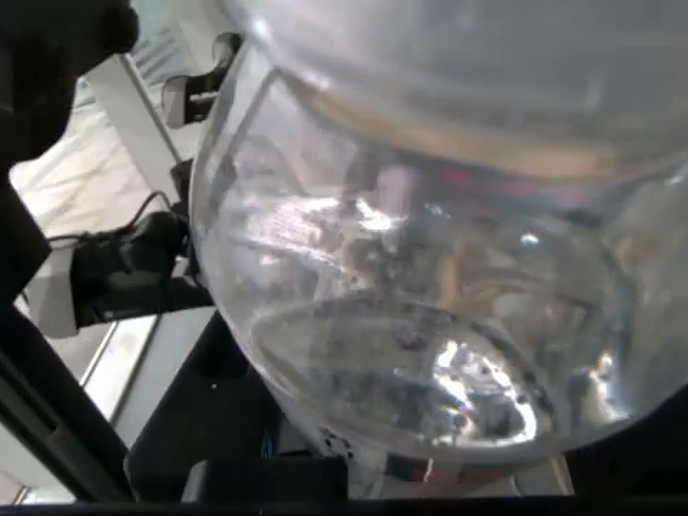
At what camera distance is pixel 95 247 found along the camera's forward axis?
74.3 centimetres

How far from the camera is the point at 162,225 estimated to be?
2.370 ft

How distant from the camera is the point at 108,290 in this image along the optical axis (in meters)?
0.755

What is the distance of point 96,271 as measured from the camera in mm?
747

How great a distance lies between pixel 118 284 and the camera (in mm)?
751
